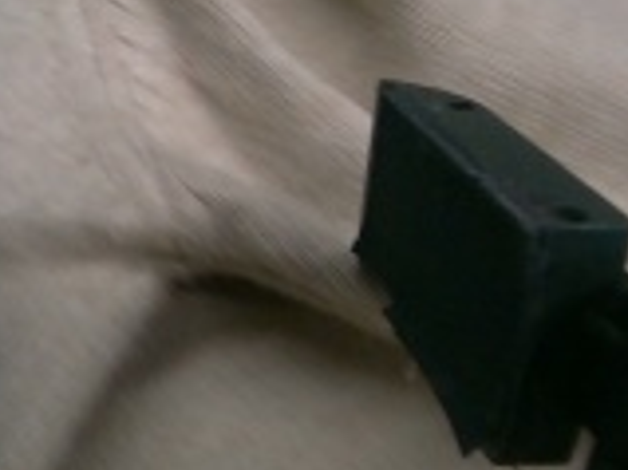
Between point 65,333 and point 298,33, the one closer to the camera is point 65,333.
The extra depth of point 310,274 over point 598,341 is 28 mm.
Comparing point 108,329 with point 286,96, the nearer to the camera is point 108,329.
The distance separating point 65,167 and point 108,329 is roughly 25 mm.
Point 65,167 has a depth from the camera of 114 mm.
